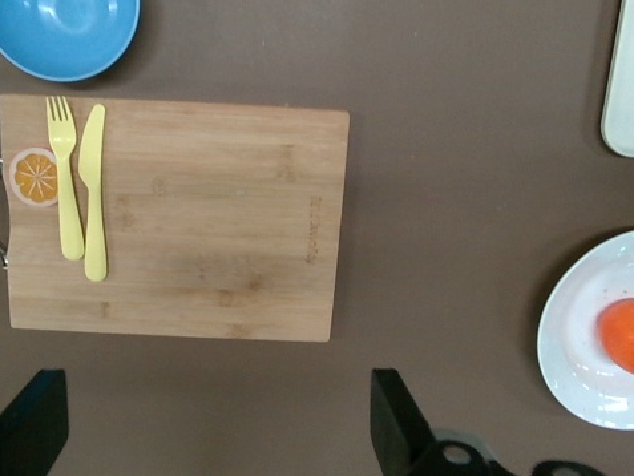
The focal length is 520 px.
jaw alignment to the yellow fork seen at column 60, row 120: Left 6.7 inches, up 3.7 inches
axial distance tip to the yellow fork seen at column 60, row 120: 12.9 inches
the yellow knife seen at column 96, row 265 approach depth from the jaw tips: 13.5 inches
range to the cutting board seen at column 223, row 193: 19.8 inches
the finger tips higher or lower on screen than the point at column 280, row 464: Higher
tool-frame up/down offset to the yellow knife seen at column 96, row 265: Down 1.9 inches
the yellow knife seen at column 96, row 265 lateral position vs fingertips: Left 5.7 inches
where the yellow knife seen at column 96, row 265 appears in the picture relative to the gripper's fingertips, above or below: Above
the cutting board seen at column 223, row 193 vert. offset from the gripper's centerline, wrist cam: Up 1.0 inches
